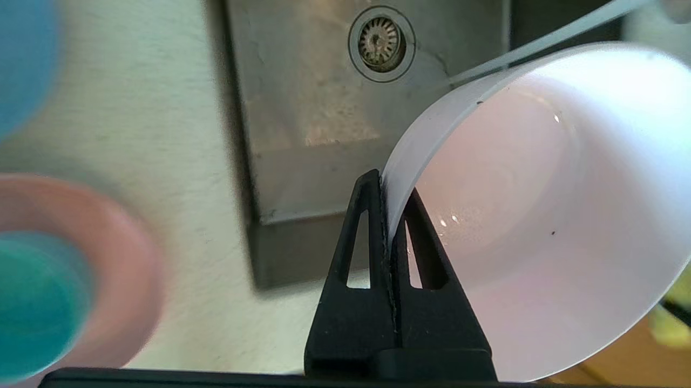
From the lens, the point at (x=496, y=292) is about 17.5 cm away.
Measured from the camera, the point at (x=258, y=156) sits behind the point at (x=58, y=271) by 26.9 cm.
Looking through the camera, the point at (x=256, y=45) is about 52.4 cm away.
